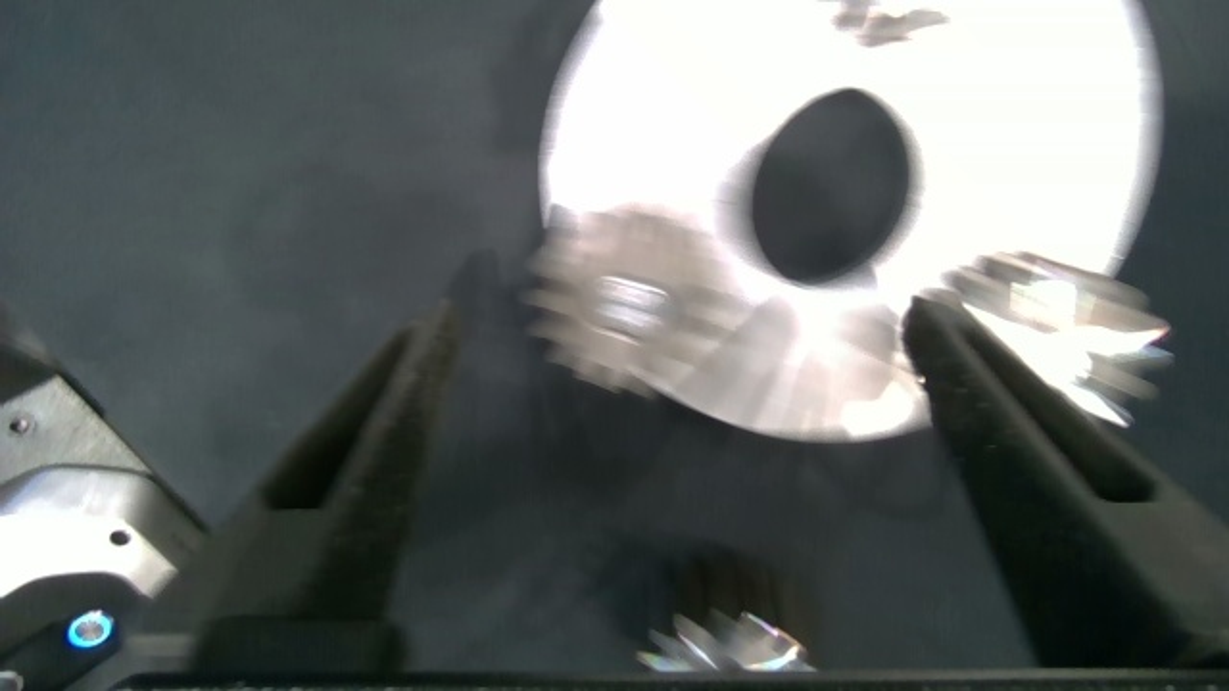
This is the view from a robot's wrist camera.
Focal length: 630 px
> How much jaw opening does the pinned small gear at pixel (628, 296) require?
about 48 mm
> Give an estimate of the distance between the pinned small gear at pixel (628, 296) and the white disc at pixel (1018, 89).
about 101 mm
